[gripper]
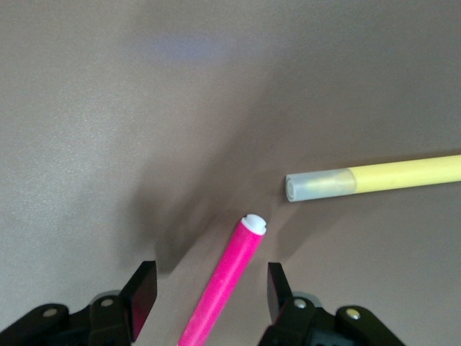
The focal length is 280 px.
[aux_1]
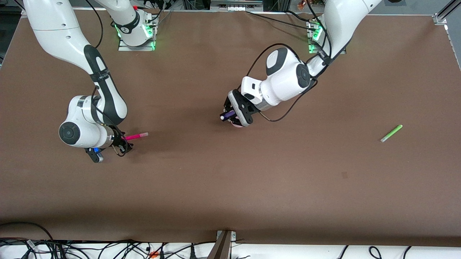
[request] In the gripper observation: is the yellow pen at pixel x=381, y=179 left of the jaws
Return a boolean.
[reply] false
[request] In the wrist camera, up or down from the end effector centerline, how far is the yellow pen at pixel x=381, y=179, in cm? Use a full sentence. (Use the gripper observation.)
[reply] For the arm to point straight at the yellow pen at pixel x=381, y=179, its up/down shift in the gripper's own frame is 5.7 centimetres up.
